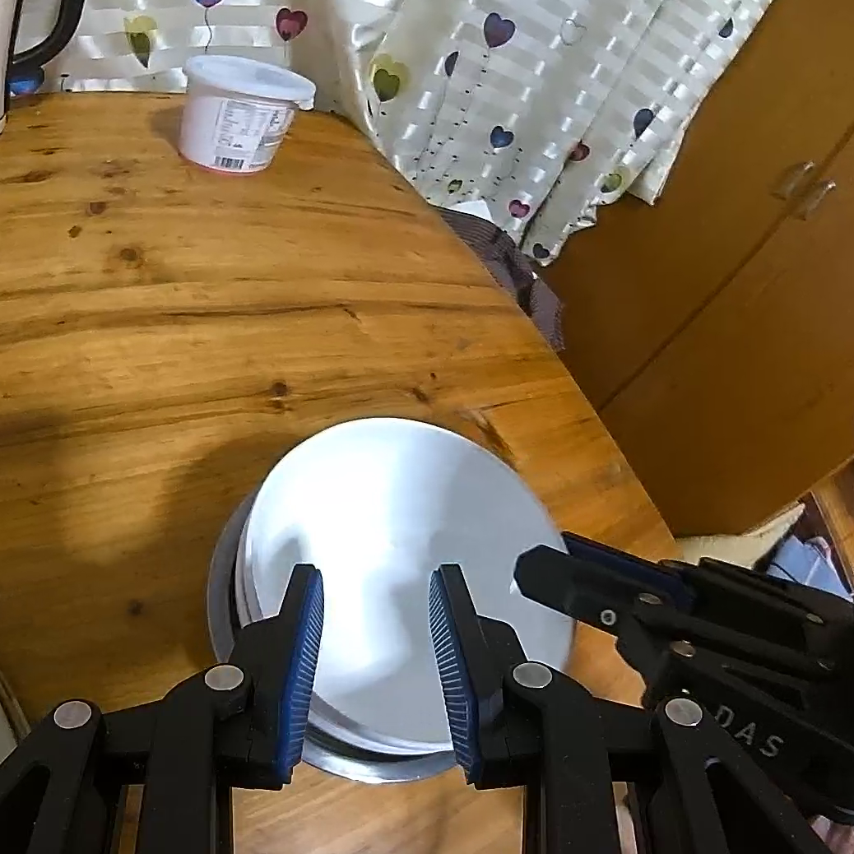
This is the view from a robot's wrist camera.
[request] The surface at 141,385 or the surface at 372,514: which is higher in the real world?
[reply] The surface at 372,514
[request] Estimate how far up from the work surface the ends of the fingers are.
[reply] 85 mm
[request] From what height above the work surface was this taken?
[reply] 201 mm
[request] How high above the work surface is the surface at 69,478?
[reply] 0 mm
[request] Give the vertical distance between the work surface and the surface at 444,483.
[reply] 67 mm
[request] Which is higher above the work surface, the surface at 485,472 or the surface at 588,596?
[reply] The surface at 588,596
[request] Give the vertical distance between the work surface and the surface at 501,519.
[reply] 68 mm
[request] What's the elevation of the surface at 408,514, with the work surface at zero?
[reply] 62 mm
